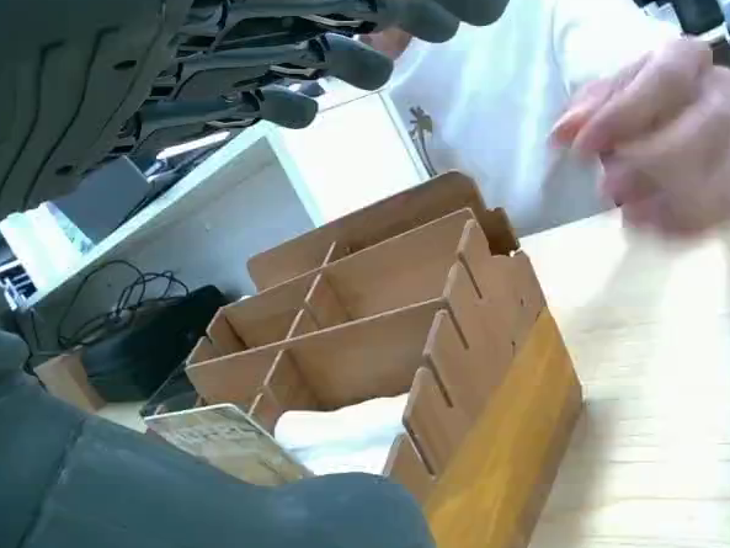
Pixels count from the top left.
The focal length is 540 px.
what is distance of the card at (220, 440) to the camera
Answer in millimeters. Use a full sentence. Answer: The depth of the card at (220, 440) is 169 mm.
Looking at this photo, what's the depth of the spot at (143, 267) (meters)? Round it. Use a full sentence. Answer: From the lens, the spot at (143, 267) is about 0.87 m away.
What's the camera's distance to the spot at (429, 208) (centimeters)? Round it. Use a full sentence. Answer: Seen from the camera, the spot at (429, 208) lies at a depth of 27 cm.
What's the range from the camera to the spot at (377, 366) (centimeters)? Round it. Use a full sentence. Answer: The depth of the spot at (377, 366) is 24 cm.
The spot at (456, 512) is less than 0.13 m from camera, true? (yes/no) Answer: no
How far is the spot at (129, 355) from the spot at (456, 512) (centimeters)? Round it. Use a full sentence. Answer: The spot at (129, 355) and the spot at (456, 512) are 63 cm apart.
